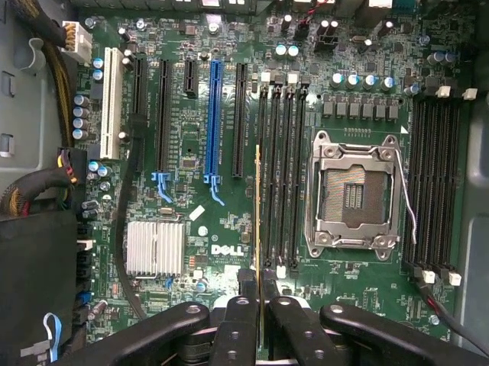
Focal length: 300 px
With the motherboard located at (229,229) as the reference, the CPU socket lies to the right in the picture.
The way the silver heatsink must go, vertically in the frame, to land at the CPU socket is up.
Relative to the silver heatsink, the CPU socket is on the right in the image.
